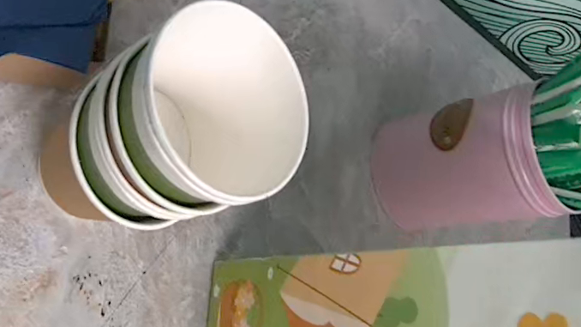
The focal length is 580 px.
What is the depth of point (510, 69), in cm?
77.3
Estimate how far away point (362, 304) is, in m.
0.316
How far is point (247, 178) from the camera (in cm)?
27.5
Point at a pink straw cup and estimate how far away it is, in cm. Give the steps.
Position in the image: (455, 161)
Edges: (375, 193), (534, 152)
Size in pixels = sqrt((534 - 375)**2 + (193 - 152)**2) = 164 px
Actual size ~ 15.1 cm
Depth = focal length * actual size / size in pixels = 580 * 15.1 / 164 = 53.4 cm
